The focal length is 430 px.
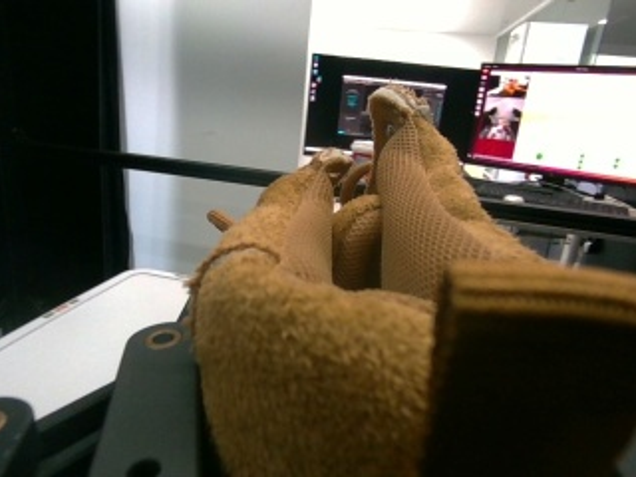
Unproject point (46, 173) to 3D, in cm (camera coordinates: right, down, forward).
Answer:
(-87.1, -20.8, 135.3)

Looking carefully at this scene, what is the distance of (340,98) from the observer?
1569mm

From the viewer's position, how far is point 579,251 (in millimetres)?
1559

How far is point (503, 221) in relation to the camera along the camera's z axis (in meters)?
0.995

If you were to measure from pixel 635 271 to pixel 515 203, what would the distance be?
0.813 metres

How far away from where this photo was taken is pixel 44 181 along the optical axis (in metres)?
1.363

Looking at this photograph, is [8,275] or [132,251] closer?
[8,275]

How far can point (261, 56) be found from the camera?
154.8 centimetres

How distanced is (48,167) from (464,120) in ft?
4.674

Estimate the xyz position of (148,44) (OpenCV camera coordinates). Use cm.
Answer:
(-63.0, -71.9, 157.3)

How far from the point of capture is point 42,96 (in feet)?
4.113

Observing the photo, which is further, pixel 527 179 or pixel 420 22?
pixel 420 22

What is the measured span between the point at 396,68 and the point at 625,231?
912 mm

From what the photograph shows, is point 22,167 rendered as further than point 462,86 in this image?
No

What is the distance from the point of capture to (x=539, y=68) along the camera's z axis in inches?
56.33

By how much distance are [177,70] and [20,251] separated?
83.5cm

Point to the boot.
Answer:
(362, 328)

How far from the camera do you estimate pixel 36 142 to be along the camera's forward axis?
4.123 ft
